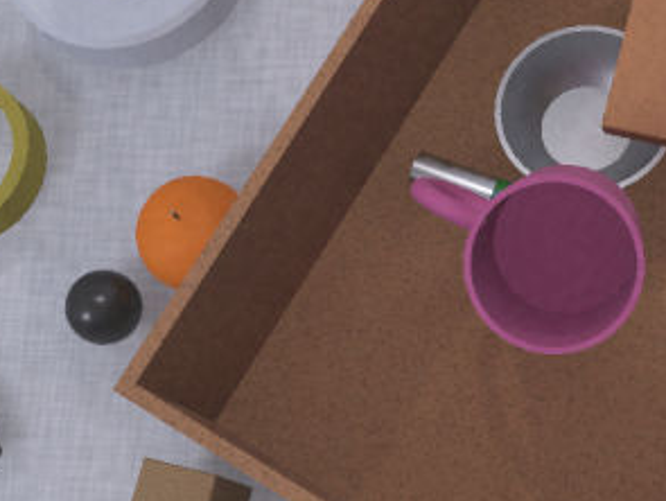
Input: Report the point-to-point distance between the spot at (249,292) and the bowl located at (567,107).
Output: 0.198 m
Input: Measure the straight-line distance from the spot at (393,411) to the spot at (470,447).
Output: 0.044 m
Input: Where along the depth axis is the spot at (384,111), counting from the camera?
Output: 0.663 m
